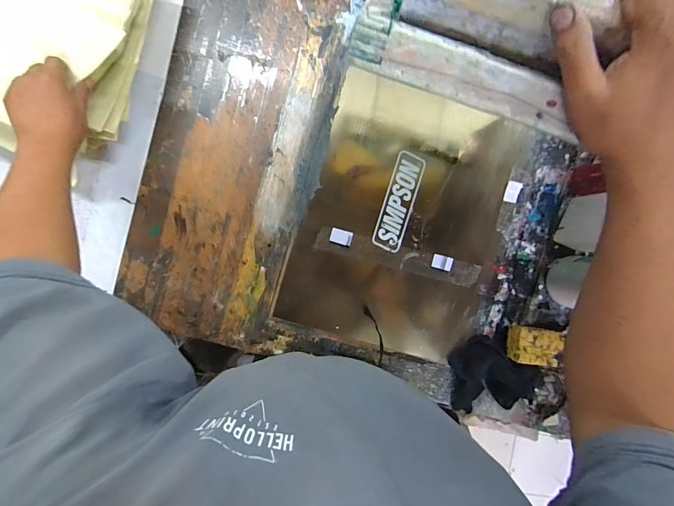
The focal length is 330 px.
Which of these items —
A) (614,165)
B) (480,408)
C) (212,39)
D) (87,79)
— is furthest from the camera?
(480,408)

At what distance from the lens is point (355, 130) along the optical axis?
4.328 feet

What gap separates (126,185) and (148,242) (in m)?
0.117

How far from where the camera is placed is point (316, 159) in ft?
2.132

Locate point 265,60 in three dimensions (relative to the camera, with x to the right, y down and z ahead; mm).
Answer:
(-138, -372, 633)

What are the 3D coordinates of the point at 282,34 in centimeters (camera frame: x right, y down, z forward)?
(-10.6, -42.2, 63.3)

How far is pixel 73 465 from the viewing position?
0.176 m

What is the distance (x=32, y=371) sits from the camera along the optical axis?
0.747 ft

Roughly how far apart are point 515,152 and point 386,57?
1.638 ft

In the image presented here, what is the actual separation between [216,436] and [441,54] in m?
0.330

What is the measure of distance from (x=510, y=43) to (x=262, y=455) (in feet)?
1.254

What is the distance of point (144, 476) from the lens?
18.4 cm

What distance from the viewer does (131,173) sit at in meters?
0.635

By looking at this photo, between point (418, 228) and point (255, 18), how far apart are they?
517 millimetres

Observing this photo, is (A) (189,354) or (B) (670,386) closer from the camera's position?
(B) (670,386)

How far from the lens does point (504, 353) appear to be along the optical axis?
2.152ft

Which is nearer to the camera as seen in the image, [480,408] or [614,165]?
[614,165]

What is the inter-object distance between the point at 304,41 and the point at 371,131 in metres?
0.699

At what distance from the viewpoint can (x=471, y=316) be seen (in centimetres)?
68.0

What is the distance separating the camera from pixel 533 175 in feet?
2.174

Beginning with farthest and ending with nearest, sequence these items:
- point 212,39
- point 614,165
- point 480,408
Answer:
1. point 480,408
2. point 212,39
3. point 614,165

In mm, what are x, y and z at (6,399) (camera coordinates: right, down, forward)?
(-206, 91, 204)

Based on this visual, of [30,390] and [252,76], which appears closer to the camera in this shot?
[30,390]
